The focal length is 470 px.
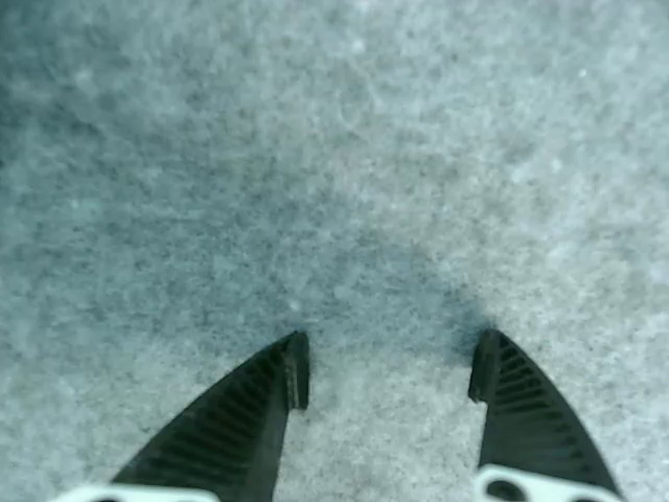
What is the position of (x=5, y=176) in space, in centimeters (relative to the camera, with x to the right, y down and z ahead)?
(-7.7, -1.7, 10.6)

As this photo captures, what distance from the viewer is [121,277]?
11.3cm

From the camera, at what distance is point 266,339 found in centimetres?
11.8

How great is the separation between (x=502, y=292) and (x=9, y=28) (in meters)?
0.122

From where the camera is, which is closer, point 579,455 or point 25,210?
point 579,455

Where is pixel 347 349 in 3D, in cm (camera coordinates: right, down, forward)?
(0.0, 2.5, 11.8)

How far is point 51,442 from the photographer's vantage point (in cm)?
12.7

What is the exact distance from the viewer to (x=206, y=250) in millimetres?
111

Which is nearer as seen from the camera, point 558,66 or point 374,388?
point 558,66

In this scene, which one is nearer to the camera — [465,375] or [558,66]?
[558,66]

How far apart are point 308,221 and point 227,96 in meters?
0.032

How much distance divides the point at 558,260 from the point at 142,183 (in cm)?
9.7

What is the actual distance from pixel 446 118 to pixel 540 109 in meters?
0.020

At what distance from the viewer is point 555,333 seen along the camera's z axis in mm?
117

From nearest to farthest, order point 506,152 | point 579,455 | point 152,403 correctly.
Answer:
point 579,455
point 506,152
point 152,403

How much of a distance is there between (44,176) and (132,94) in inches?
1.12

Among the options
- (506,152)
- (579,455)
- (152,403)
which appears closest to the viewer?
(579,455)

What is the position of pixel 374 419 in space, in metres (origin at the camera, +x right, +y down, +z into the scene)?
(0.008, 0.044, 0.124)

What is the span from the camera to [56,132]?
0.338 feet

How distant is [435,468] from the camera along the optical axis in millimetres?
128

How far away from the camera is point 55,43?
3.82 inches

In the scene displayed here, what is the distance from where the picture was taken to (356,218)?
0.352 ft

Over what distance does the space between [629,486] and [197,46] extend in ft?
0.513
